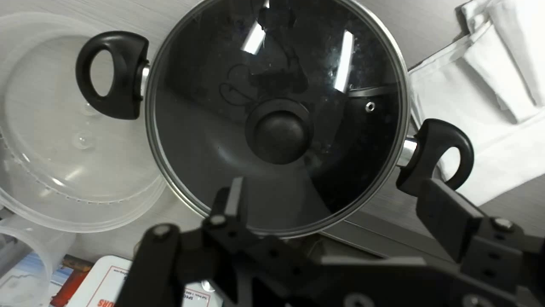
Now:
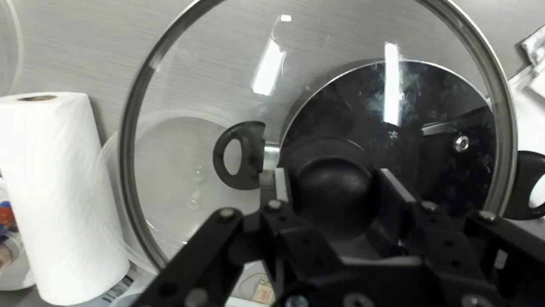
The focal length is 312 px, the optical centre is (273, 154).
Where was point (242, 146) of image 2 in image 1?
[115, 63]
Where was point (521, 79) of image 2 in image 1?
[457, 48]
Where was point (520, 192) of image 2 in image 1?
[428, 163]
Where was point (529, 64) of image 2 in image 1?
[467, 32]
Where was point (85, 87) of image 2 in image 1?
out of view
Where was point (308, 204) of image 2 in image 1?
moved
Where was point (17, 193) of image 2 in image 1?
out of view
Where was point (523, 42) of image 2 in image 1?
[464, 6]
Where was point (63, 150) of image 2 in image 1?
out of view
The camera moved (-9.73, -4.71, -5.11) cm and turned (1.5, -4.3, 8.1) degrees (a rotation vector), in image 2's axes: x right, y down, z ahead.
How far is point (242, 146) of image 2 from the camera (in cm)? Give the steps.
Match in image 1: (115, 63)
Lens distortion: small
Without the rotation = (115, 63) rotated by (-1.5, 4.3, -8.1) degrees = (134, 95)
Parallax in x = 134 - 242 = -108 px
Pixels from centre = 134 - 273 = -139 px
Depth = (focal length · move right - pixels from centre · move ahead) / parallax = (312 · (-9.73) - (-139) · (-5.11)) / (-108) = (-3035.76 - 710.29) / (-108) = -3746.05 / (-108) = 34.7 cm
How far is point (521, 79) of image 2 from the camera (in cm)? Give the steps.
Match in image 1: (457, 48)
Lens distortion: small
Without the rotation = (457, 48) rotated by (-1.5, 4.3, -8.1) degrees = (471, 25)
Parallax in y = 25 - 79 = -54 px
Pixels from centre = 25 - 154 = -129 px
Depth = (focal length · move down - pixels from centre · move ahead) / parallax = (312 · (-4.71) - (-129) · (-5.11)) / (-54) = (-1469.52 - 659.19) / (-54) = -2128.71 / (-54) = 39.4 cm
